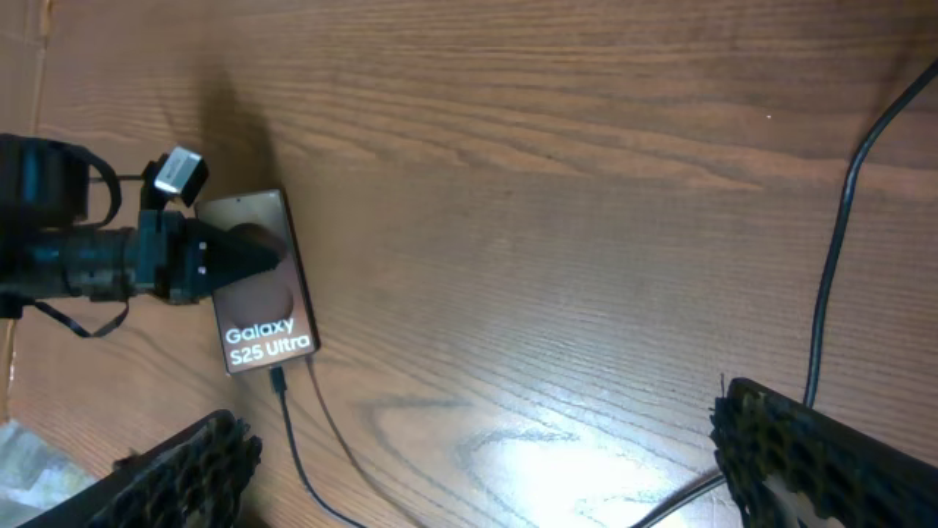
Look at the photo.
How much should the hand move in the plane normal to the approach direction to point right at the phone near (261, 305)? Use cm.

Left: 18.5 centimetres, down: 14.3 centimetres

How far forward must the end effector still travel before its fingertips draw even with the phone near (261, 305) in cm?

30.0 centimetres

